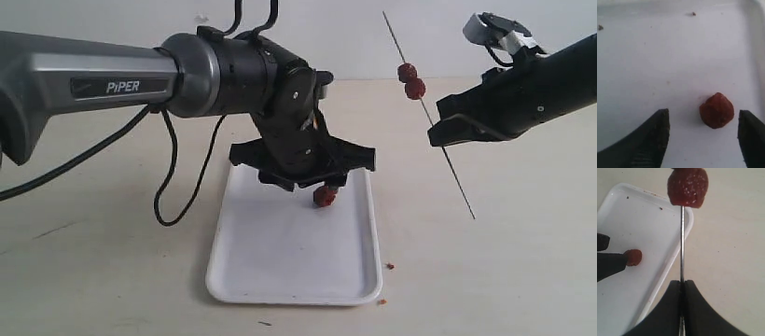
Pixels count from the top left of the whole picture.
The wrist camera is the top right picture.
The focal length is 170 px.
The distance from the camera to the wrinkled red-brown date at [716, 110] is 13.7 cm.
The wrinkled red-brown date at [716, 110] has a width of 2.9 cm.
